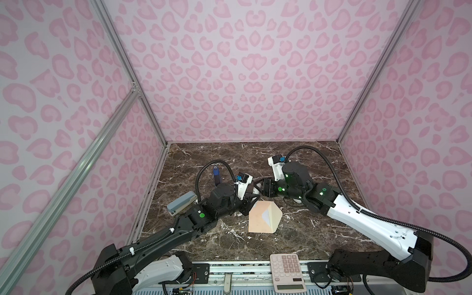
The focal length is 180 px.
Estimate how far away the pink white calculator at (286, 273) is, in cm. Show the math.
Edge pixels: (272, 275), (301, 271)
Real size ~ 11.8 cm
Size in pixels = sqrt((301 - 272)**2 + (275 - 271)**2) = 29 px
Distance from the camera = focal length * real size / size in pixels = 180 * 11.8 / 29 = 73.2 cm
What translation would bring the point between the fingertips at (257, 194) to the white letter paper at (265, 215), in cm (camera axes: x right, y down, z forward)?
5.4, 13.9, 17.8
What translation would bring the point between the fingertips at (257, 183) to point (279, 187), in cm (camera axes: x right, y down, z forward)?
6.5, -0.2, -10.7
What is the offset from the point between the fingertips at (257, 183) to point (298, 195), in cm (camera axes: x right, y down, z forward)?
11.2, 1.3, -15.7
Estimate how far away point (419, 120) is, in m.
0.72
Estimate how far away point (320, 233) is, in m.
0.85
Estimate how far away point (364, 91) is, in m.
0.98
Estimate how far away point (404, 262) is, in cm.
39.8
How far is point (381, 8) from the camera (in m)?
0.73
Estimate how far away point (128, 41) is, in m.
0.81
